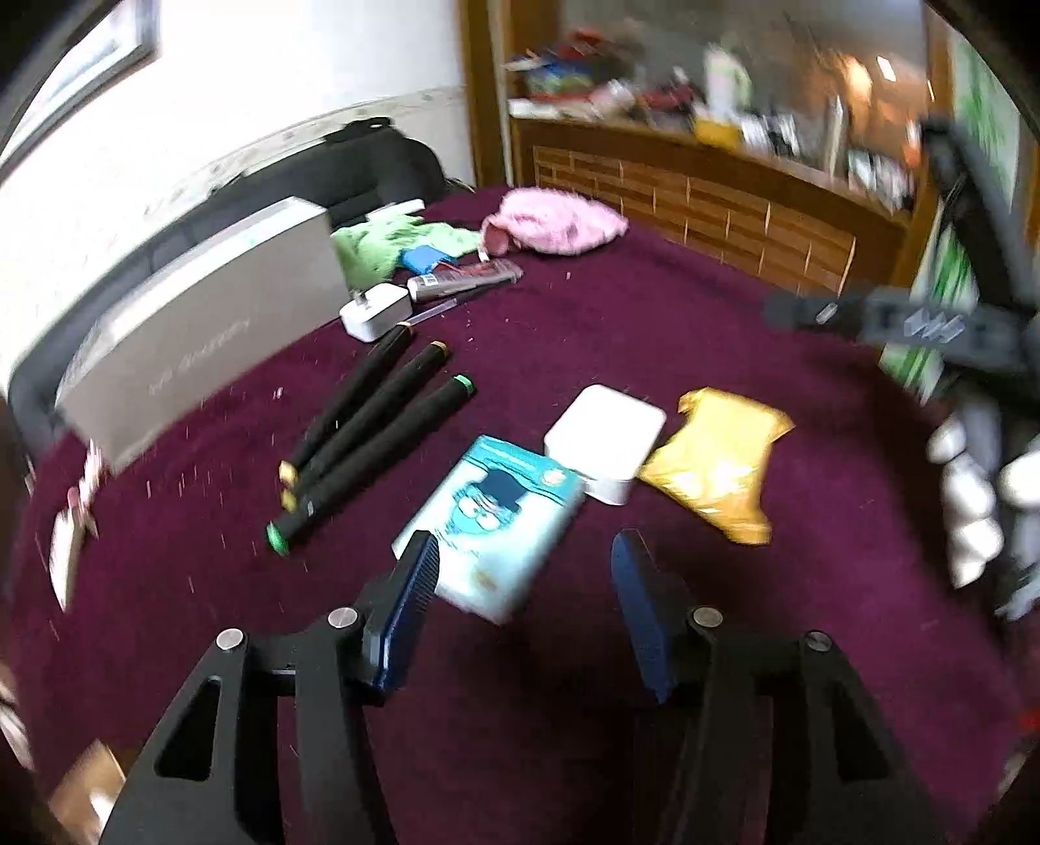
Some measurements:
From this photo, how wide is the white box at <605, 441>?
approx. 4.7 cm

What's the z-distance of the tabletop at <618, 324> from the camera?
approx. 27.5 cm

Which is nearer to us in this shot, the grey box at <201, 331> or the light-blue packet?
the light-blue packet

